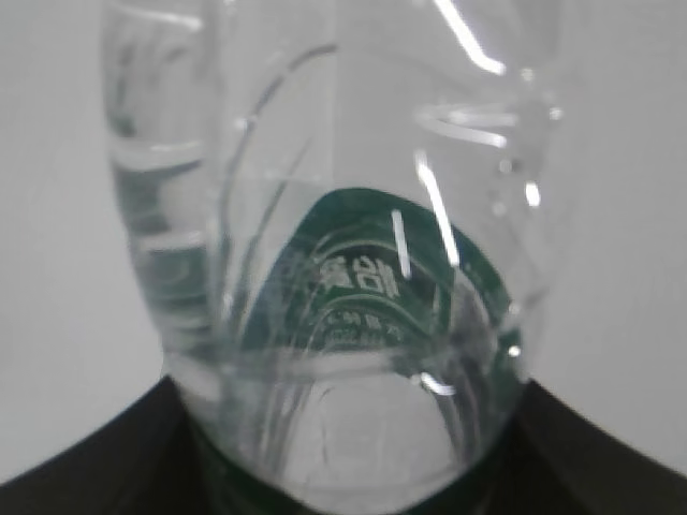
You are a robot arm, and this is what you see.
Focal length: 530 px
Operator: How much distance separates the camera from point <616, 186> (mm)?
Robot: 278mm
Operator: how about point <75, 229>, is it farther than 100mm from the camera
Yes or no?
Robot: Yes
Operator: Estimate the real-world distance between point <613, 44> and point <46, 306>. Measure in mm.
Robot: 351mm
Operator: Is point <632, 92> less than 400mm out from the lens? Yes or no?
Robot: Yes
Operator: Could you check if point <46, 306> is closer to the camera than 600mm? Yes or no?
Robot: Yes
Operator: What distance separates point <613, 44> from the camera (mm)?
Robot: 282mm
Operator: Tell me if point <34, 75> is nearer to the camera than 700mm. Yes or no?
Robot: Yes
Operator: I'd like the distance from the camera to point <54, 144>. Measure in mm.
Robot: 310mm
